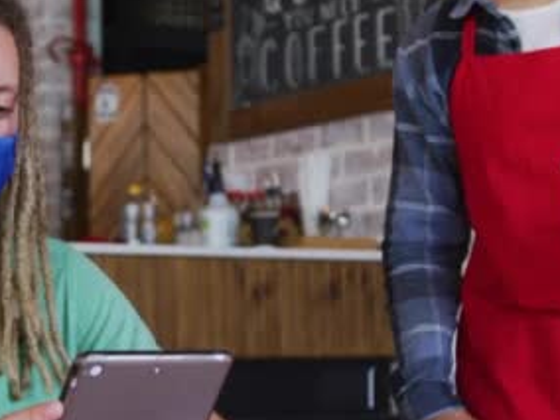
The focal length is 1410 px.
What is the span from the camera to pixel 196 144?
16.8ft

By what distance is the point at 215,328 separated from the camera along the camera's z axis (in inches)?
124

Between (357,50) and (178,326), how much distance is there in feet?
4.47

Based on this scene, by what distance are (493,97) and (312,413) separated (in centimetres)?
175

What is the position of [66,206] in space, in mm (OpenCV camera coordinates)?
(-871, -15, 5701)

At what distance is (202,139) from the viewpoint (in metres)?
5.09

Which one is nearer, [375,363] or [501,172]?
[501,172]

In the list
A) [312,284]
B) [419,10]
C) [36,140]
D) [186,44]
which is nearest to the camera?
[36,140]

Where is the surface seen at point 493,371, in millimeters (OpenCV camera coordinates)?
(240, 182, 1618)

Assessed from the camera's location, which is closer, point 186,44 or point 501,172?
point 501,172

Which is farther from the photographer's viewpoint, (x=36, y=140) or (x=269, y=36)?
(x=269, y=36)

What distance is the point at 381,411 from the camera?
3.36m

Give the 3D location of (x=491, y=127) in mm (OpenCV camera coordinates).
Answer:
(241, -95, 1626)

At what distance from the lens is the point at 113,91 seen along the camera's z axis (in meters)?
5.45

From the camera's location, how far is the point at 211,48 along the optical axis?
15.7ft

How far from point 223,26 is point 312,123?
0.63 meters

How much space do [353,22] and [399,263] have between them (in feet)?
8.20

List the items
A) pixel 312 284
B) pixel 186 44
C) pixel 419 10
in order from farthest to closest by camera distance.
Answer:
pixel 186 44 → pixel 419 10 → pixel 312 284

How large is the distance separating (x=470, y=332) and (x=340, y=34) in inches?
104

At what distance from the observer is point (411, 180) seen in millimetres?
1748

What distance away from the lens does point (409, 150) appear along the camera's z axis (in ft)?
5.74

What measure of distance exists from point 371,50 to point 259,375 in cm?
126

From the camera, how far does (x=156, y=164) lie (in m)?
5.26
